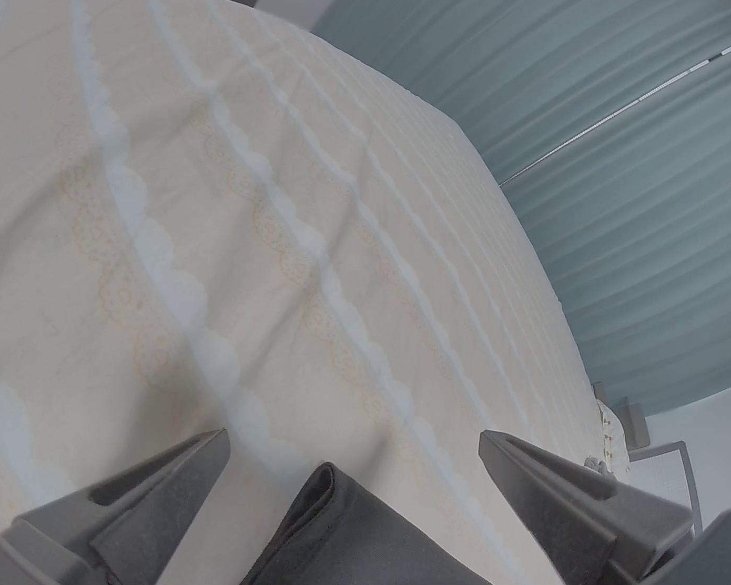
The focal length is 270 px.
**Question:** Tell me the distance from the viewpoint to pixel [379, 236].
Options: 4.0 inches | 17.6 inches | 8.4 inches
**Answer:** 8.4 inches

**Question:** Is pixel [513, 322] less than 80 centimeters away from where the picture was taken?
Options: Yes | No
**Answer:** Yes

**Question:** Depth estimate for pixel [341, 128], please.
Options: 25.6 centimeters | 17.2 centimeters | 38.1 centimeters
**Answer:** 25.6 centimeters

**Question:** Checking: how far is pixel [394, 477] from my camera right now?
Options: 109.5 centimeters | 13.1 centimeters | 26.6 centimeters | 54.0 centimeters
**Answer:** 13.1 centimeters

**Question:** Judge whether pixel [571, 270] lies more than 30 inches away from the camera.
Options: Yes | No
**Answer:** Yes

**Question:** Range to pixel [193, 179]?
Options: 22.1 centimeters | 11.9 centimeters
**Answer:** 11.9 centimeters

